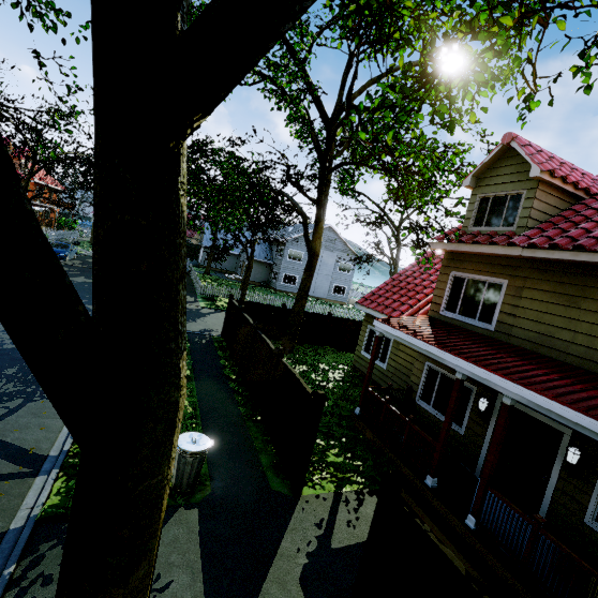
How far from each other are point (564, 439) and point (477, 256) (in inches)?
199

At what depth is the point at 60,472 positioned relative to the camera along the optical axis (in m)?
6.73

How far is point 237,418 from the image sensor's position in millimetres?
9990

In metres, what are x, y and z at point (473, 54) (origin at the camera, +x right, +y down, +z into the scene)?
(2.17, -3.05, 4.15)

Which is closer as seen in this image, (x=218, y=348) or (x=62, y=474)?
(x=62, y=474)

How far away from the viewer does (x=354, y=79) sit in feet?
30.6

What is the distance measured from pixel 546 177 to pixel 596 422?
6180mm

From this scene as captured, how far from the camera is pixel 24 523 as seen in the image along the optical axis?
18.2ft

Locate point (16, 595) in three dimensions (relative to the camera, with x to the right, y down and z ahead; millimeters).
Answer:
(-3603, 3778, 4549)

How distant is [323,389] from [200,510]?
25.0 feet

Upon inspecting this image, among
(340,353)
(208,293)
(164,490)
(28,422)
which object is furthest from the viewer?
(208,293)

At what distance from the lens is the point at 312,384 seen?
1384 cm

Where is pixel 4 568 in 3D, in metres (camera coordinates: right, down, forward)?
(-4.01, 3.67, 4.85)

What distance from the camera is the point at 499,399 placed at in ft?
28.5

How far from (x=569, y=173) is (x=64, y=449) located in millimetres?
13720

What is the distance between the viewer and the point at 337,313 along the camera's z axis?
35.1 meters

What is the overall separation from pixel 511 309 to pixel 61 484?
10.6m

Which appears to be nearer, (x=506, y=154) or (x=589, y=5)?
(x=589, y=5)

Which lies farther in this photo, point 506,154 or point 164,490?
point 506,154

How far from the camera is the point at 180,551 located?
218 inches

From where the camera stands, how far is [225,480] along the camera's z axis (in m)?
7.34

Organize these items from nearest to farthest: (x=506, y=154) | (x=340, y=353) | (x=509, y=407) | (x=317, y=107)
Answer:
(x=509, y=407), (x=506, y=154), (x=317, y=107), (x=340, y=353)

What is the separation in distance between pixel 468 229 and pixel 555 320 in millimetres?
3804
